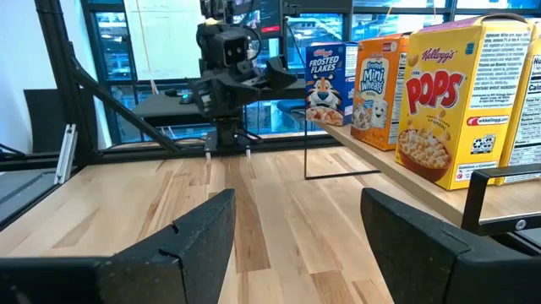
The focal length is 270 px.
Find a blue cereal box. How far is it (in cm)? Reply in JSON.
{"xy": [331, 57], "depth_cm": 41.7}
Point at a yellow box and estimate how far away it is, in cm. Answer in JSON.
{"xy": [521, 153], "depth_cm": 19.7}
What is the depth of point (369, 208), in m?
0.097
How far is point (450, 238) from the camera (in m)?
0.065
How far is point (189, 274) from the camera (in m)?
0.064
